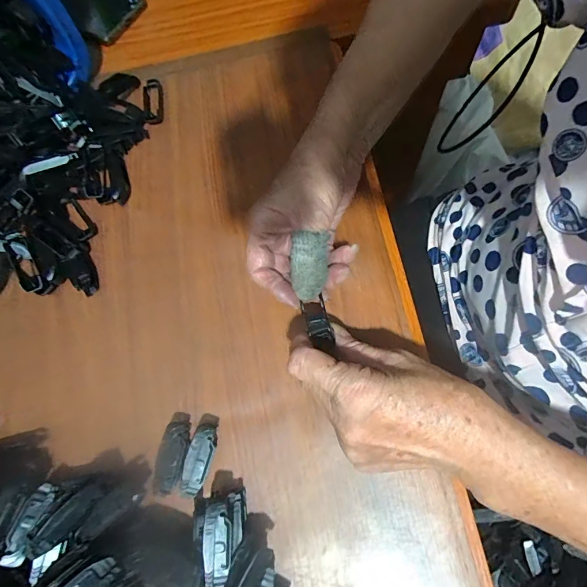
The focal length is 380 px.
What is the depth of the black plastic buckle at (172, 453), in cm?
28.0
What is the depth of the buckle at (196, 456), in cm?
27.5
